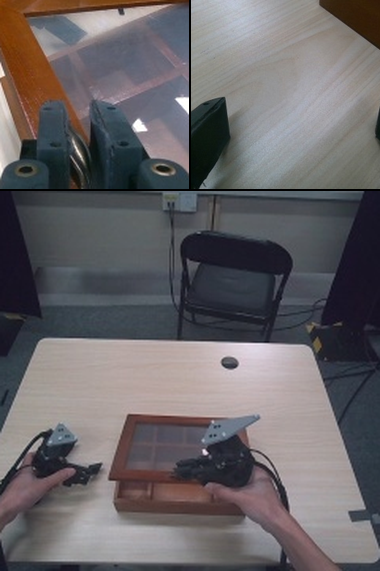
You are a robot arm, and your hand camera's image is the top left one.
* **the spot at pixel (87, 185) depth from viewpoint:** 9.3 centimeters
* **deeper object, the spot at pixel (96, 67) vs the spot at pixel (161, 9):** the spot at pixel (161, 9)
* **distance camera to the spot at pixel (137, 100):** 18.5 centimeters
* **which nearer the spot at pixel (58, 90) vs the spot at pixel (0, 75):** the spot at pixel (58, 90)
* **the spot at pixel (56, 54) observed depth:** 19.5 centimeters
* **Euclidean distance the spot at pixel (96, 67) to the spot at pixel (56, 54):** 2.8 centimeters
